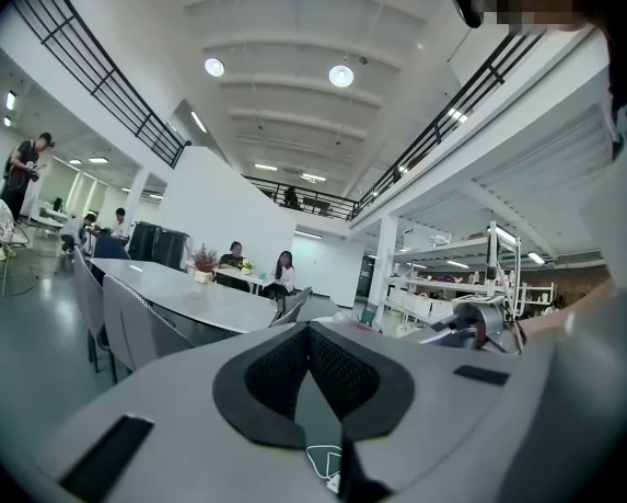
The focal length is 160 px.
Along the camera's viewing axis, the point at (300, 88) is 12.1ft out.
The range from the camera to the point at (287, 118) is 15.7ft.
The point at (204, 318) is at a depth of 1.8ft.
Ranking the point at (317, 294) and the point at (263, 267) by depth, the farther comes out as the point at (317, 294).
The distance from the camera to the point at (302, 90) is 12.3ft.
